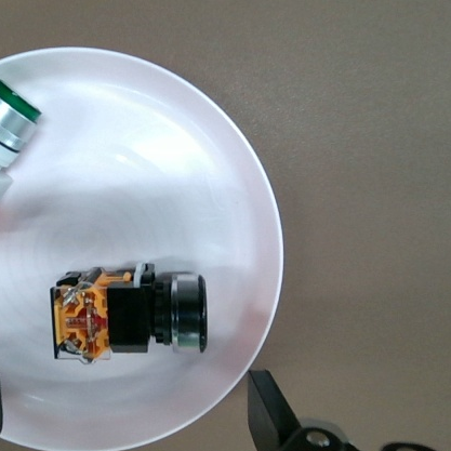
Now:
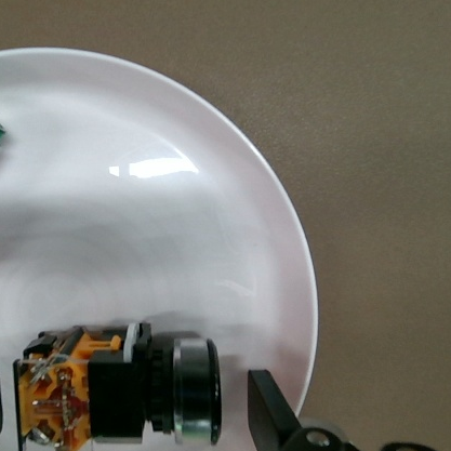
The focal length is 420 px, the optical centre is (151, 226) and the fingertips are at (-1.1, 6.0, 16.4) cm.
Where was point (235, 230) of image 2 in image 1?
[221, 192]
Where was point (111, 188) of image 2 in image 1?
[124, 158]
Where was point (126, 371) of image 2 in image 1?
[135, 295]
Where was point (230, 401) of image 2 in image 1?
[216, 326]
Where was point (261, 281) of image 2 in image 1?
[241, 233]
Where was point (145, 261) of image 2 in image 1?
[150, 215]
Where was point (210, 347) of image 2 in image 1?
[200, 280]
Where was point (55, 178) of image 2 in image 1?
[79, 150]
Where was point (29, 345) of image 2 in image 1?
[60, 279]
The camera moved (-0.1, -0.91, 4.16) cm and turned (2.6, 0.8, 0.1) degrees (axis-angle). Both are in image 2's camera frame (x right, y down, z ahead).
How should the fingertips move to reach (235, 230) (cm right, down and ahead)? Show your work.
In image 1: (221, 192)
Lens distortion: small
Without the rotation = (221, 192) rotated by (-2.6, -0.8, -0.1) degrees = (215, 211)
Parallax in x = 215 − 235 = -20 px
Pixels from centre = 215 − 151 = 64 px
Depth = (focal length × move right − pixels from centre × move ahead) ÷ parallax = (420 × (-0.1) − 64 × 4.16) ÷ (-20) = (-42 − 266.24) ÷ (-20) = -308.24 ÷ (-20) = 15.4 cm
Right of the camera = (x − centre x) × depth ÷ focal length = (235 − 151) × 15.4 ÷ 420 = 3.1 cm
Down from the camera = (y − centre y) × depth ÷ focal length = (230 − 226) × 15.4 ÷ 420 = 0.1 cm
From the fingertips = (right, down, depth) − fingertips = (3.1, 0.1, 15.4) − (-1.1, 6.0, 16.4) = (4.2, -5.9, -1.0) cm
Between the fingers? no
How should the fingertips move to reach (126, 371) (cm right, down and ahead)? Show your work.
In image 1: (135, 295)
Lens distortion: small
Without the rotation = (135, 295) rotated by (-2.6, -0.8, -0.1) degrees = (129, 315)
Parallax in y = 315 − 371 = -56 px
Pixels from centre = 315 − 226 = 89 px
Depth = (focal length × move down − pixels from centre × move ahead) ÷ parallax = (420 × (-0.91) − 89 × 4.16) ÷ (-56) = (-382.2 − 370.24) ÷ (-56) = -752.44 ÷ (-56) = 13.4 cm
Right of the camera = (x − centre x) × depth ÷ focal length = (126 − 151) × 13.4 ÷ 420 = -0.8 cm
Down from the camera = (y − centre y) × depth ÷ focal length = (371 − 226) × 13.4 ÷ 420 = 4.6 cm
From the fingertips = (right, down, depth) − fingertips = (-0.8, 4.6, 13.4) − (-1.1, 6.0, 16.4) = (0.3, -1.4, -3.0) cm
Between the fingers? maybe
